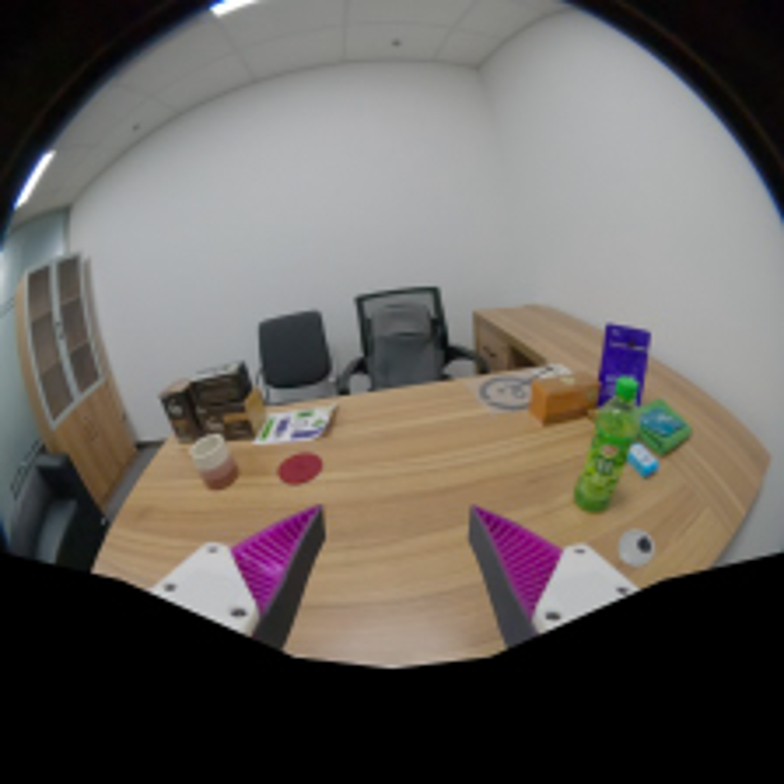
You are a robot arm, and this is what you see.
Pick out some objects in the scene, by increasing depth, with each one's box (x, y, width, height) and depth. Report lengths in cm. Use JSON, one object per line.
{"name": "green plastic bottle", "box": [574, 378, 66, 133], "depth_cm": 29.3}
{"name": "white cup", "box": [189, 434, 49, 56], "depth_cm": 47.4}
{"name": "purple box", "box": [598, 322, 53, 84], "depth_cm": 51.6}
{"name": "dark red round coaster", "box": [276, 452, 46, 31], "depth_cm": 54.1}
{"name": "black brown box", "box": [189, 360, 63, 46], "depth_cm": 59.0}
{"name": "black brown box", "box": [161, 378, 42, 66], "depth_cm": 59.7}
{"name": "black brown box", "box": [196, 388, 70, 53], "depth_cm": 62.2}
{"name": "white paper booklet", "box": [256, 406, 80, 38], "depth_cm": 68.6}
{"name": "wooden cabinet", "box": [472, 312, 70, 59], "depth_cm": 127.3}
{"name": "black office chair", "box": [336, 287, 154, 109], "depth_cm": 131.0}
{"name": "black office chair", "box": [256, 312, 80, 94], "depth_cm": 152.7}

